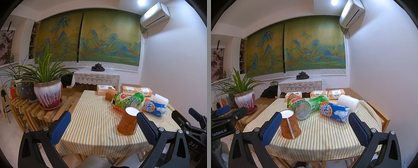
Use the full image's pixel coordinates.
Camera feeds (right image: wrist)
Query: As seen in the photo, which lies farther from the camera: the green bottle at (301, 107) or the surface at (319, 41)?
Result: the surface at (319, 41)
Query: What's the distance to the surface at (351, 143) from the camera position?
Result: 18 centimeters
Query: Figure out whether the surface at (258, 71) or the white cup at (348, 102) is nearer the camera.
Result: the white cup at (348, 102)
